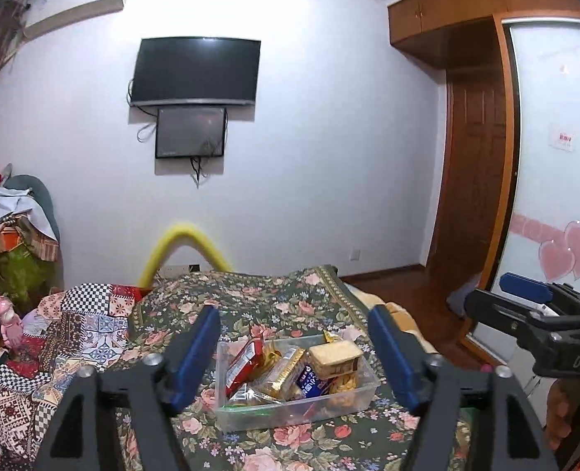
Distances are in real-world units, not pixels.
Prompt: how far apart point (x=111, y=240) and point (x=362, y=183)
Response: Just about 1.74 m.

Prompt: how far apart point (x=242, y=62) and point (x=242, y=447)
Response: Just about 1.60 m.

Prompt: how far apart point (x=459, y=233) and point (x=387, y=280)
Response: Just about 0.77 m.

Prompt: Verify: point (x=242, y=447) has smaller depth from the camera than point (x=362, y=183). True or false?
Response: true

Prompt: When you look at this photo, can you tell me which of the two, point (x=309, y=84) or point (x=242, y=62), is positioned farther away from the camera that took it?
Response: point (x=309, y=84)

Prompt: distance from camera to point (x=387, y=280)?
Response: About 2.10 m from the camera.

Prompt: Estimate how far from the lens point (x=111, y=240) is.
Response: I'd say 1.27 m.

